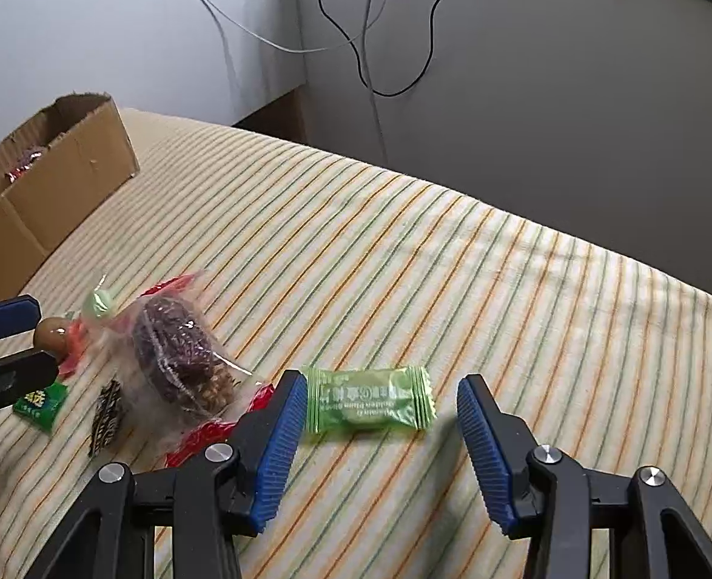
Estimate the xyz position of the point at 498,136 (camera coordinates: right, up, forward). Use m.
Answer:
(0.201, 0.218, 0.472)

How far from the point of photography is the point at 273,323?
155 mm

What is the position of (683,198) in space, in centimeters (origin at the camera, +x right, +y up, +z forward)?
(42.7, 12.0, 33.8)

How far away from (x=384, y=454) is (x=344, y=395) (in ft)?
0.084

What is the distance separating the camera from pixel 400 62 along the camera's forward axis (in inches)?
18.71

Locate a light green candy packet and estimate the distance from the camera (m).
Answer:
(370, 402), 0.129 m

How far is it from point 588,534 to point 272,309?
0.461 ft

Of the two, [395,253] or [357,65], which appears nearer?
[395,253]

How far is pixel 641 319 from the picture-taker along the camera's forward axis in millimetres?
135

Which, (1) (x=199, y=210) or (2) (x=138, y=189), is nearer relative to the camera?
(1) (x=199, y=210)

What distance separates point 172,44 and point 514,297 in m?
0.506

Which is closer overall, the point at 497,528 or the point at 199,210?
the point at 497,528

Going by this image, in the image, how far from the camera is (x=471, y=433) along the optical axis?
0.098 metres

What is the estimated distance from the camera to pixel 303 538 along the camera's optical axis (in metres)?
0.103

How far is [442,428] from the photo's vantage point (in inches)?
4.85

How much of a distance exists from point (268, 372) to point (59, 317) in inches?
4.92

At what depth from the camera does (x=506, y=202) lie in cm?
54.2

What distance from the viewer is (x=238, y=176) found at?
0.219 meters
